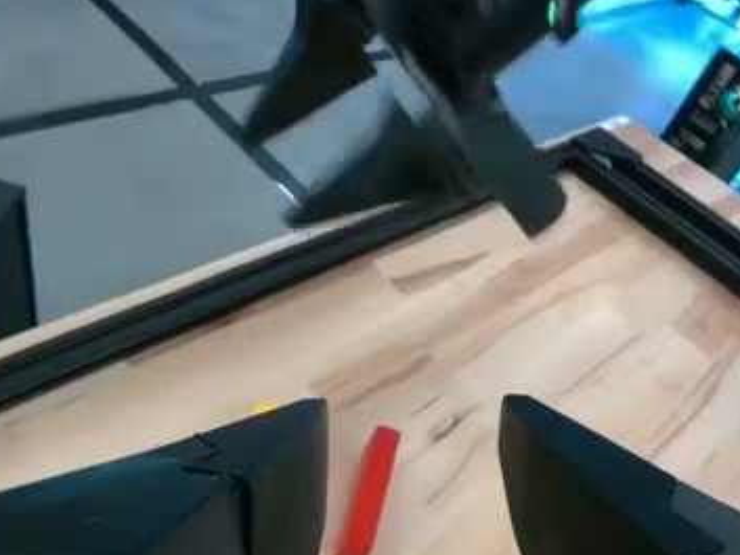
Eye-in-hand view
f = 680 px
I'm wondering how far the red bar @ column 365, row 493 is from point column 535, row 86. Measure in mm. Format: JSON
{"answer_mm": 2788}
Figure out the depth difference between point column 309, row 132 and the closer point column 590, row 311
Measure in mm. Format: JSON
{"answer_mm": 1674}
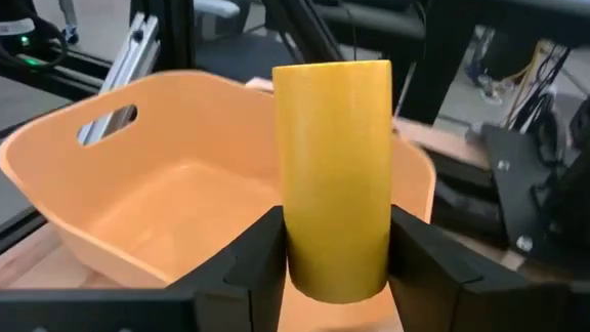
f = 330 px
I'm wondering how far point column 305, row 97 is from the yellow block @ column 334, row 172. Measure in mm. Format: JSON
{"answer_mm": 19}
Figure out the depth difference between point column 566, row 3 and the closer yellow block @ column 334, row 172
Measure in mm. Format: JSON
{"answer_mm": 440}
